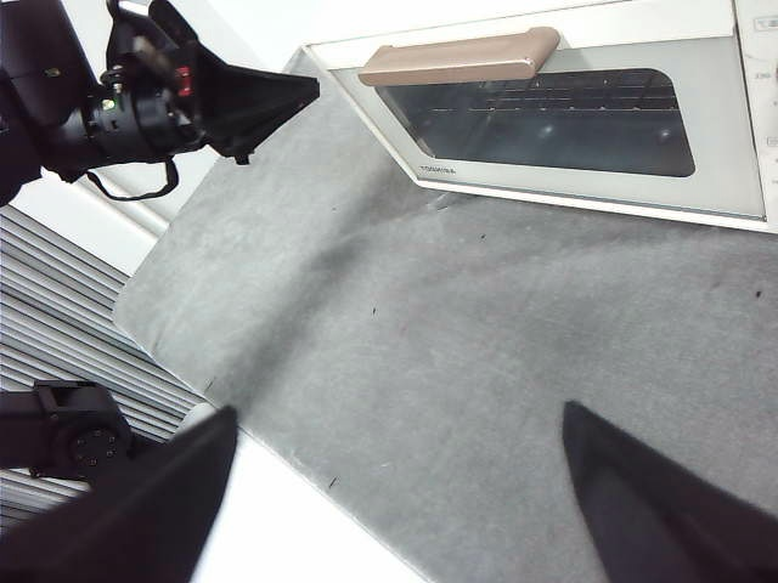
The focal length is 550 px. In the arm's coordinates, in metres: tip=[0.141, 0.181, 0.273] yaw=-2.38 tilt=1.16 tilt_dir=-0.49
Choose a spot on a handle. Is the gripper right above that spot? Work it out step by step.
Handle: pixel (512, 55)
Going straight down, the gripper lands: below the image
Gap right in the image: about 0.030 m
Gap up in the image: about 0.214 m
Image right, in the arm's axes = (cos(yaw), sin(yaw)) = (cos(-2.38), sin(-2.38)) = (-0.724, -0.690)
Image up, in the arm's axes = (-sin(yaw), cos(yaw)) = (0.690, -0.724)
Move = gap right * image right + gap up * image up = 0.030 * (-0.724, -0.690) + 0.214 * (0.690, -0.724) = (0.126, -0.176) m
Goal = tip + move = (0.141, 0.181) + (0.126, -0.176) = (0.267, 0.005) m
Length of the move = sqrt(0.126^2 + (-0.176)^2) = 0.216 m
Lined up (within 0.02 m)? 0.216 >= 0.02, so no
